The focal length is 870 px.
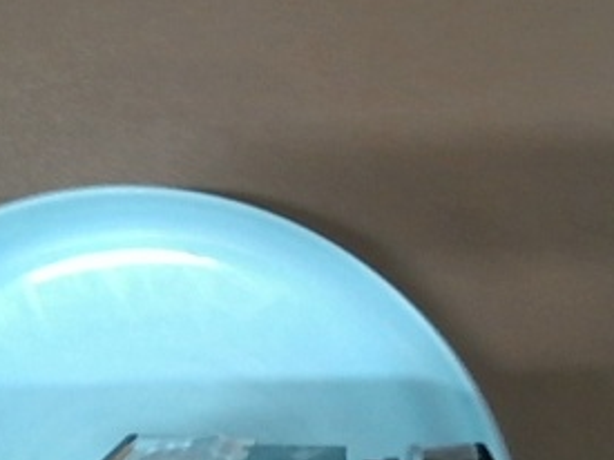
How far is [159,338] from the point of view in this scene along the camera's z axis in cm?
21.1

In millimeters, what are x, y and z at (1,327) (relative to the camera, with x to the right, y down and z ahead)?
(-74, 23, 212)

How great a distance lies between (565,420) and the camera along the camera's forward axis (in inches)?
8.53

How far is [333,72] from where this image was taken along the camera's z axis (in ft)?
0.707

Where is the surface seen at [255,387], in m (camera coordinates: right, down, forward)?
(-0.012, 0.038, 0.211)

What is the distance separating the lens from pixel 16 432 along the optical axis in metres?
0.214

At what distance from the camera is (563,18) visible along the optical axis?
213 millimetres

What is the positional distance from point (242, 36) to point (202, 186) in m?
0.038

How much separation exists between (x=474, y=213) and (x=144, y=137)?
0.085m

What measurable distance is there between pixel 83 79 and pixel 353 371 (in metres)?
0.098

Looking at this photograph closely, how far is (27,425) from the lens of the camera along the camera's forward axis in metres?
0.214

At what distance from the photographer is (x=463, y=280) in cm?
21.6

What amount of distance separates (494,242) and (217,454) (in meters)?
0.097

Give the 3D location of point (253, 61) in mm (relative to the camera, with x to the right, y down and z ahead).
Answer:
(-13, -42, 216)

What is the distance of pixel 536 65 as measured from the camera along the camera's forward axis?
8.41 inches

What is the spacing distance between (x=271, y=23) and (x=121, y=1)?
0.037 m

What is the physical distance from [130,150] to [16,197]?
0.031 m

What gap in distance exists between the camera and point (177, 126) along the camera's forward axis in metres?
0.218
